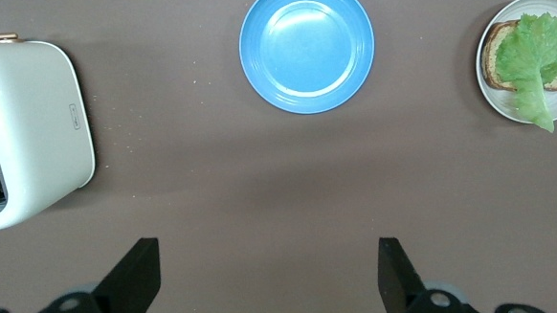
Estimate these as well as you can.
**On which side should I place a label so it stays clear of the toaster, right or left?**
Right.

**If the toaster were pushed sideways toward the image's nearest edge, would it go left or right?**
Left.

